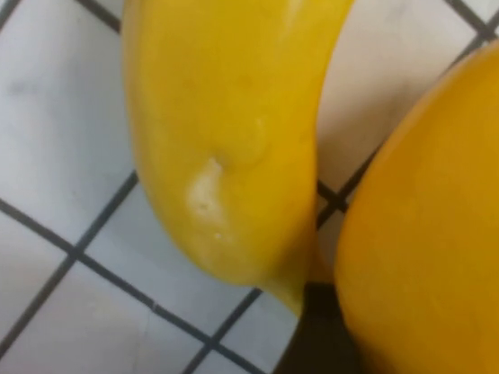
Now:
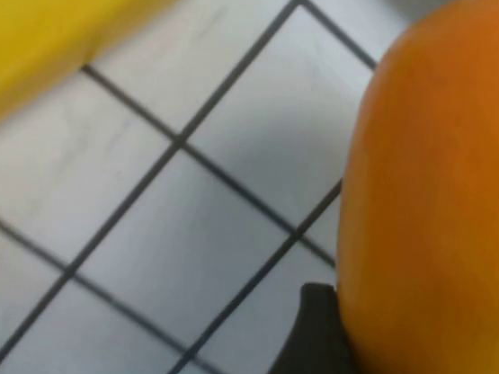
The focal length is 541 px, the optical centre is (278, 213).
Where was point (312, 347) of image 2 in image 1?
on the gripper
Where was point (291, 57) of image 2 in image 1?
out of view
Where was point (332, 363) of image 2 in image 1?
on the gripper
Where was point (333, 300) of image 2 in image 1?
on the gripper
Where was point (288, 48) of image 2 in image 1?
out of view
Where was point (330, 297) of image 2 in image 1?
on the gripper
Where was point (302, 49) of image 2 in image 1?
out of view
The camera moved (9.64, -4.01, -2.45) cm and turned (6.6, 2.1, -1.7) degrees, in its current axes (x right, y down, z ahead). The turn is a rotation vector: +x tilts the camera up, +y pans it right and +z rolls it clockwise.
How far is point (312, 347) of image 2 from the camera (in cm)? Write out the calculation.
Same point in image 1: it moves with the camera, so can't triangulate
Depth ≈ 8.3 cm
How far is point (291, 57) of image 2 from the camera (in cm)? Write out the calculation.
Same point in image 1: out of view, so can't triangulate
Depth ≈ 15.6 cm
